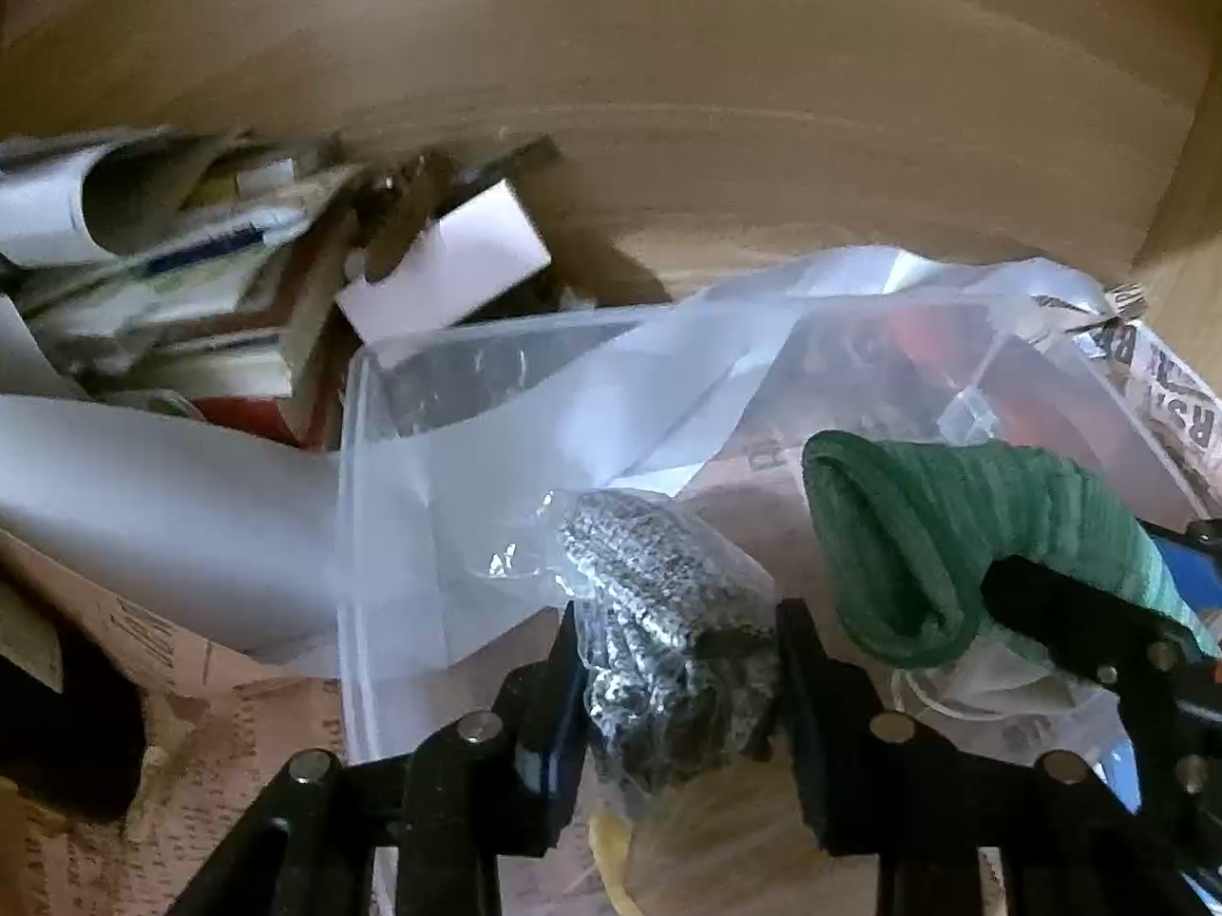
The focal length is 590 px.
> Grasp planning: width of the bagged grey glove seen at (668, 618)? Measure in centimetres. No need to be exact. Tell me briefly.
4 cm wide.
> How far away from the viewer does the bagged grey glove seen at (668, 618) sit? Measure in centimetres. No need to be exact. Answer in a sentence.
I'd say 9 cm.
